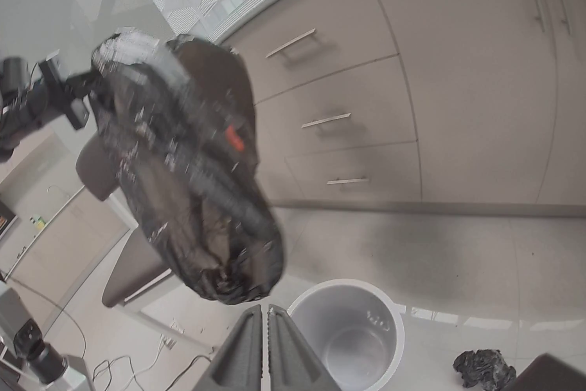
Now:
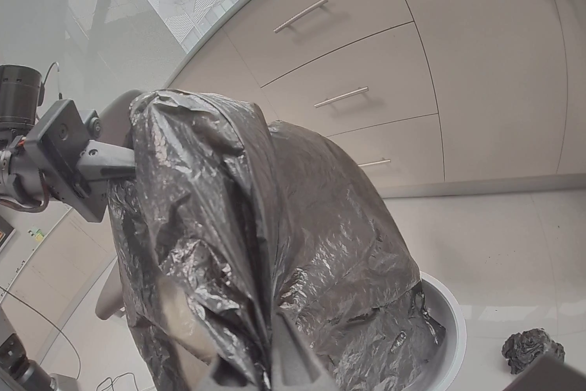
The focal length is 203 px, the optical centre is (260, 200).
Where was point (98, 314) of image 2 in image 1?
[104, 303]
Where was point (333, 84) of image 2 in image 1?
[320, 108]
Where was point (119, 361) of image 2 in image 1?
[116, 344]
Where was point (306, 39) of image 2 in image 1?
[296, 64]
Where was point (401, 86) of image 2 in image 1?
[383, 114]
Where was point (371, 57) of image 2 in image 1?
[356, 86]
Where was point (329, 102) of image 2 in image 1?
[315, 124]
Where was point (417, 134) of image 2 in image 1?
[395, 158]
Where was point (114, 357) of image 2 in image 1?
[111, 341]
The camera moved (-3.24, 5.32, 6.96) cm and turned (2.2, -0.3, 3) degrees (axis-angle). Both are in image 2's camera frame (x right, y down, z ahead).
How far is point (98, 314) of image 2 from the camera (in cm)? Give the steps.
Same point in image 1: (104, 303)
Lens distortion: too large to triangulate
Depth ≈ 33.3 cm
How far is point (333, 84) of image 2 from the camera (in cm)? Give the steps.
Same point in image 1: (320, 108)
Lens distortion: too large to triangulate
Depth ≈ 46.9 cm
